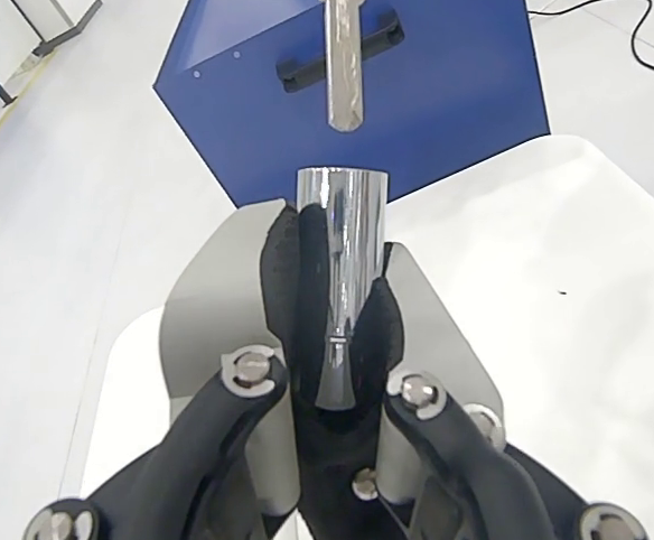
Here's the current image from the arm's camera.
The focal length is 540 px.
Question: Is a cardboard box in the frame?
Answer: no

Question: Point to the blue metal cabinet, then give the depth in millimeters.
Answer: <236, 43>, 620 mm

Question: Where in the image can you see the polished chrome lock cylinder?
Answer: <337, 262>

